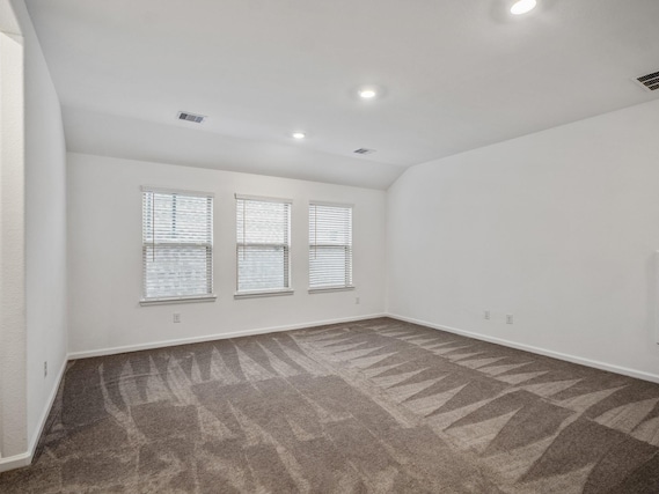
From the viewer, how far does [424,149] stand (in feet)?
16.3

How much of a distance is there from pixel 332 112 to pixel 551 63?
6.30ft

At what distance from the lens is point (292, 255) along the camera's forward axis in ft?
17.8

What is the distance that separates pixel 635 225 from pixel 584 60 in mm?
1833

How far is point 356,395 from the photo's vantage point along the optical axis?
9.90ft

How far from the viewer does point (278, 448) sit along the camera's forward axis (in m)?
2.23

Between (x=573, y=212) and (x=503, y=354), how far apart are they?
182 cm

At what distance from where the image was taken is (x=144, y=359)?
3.92 m

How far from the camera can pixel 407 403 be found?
9.41 feet

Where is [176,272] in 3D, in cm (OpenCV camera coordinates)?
(-202, 34, 453)

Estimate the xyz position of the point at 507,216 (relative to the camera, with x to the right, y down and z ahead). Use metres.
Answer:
(2.31, -0.39, 4.51)

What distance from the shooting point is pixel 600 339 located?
12.1 ft

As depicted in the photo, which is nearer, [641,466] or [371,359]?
[641,466]

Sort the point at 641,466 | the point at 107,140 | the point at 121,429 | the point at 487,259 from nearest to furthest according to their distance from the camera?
the point at 641,466 → the point at 121,429 → the point at 107,140 → the point at 487,259

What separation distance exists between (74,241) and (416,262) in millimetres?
4790

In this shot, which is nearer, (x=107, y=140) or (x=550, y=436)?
(x=550, y=436)

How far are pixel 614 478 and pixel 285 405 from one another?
2.15m

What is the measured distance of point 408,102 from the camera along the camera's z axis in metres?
3.36

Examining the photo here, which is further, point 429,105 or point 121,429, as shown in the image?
point 429,105

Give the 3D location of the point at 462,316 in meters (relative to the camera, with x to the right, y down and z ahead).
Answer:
(1.94, 1.01, 5.05)

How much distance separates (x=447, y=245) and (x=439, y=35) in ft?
11.3

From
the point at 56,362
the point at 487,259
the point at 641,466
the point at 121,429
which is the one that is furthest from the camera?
the point at 487,259

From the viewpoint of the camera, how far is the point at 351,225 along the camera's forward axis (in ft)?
19.9
